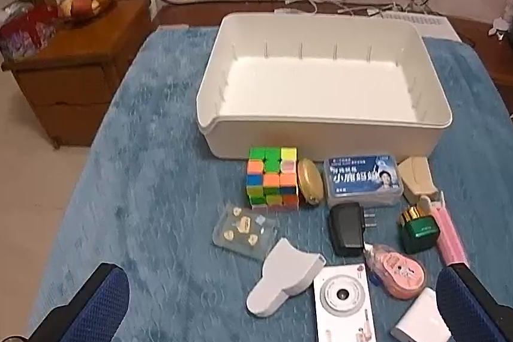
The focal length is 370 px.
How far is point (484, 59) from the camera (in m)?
1.131
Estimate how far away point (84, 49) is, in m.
1.015
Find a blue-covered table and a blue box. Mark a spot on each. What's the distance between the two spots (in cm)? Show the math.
Blue-covered table: pixel (159, 216), depth ≈ 41.5 cm
Blue box: pixel (361, 178), depth ≈ 40.4 cm
Difference across the image ≈ 23.8 cm
Depth difference = 41.5 - 40.4 = 1.1 cm
Distance = sqrt(difference across the image^2 + depth difference^2) = sqrt(23.8^2 + 1.1^2) = 23.8 cm
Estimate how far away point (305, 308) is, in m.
0.345
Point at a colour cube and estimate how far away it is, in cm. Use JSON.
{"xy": [273, 175], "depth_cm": 38.4}
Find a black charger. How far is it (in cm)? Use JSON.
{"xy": [345, 228], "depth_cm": 37.5}
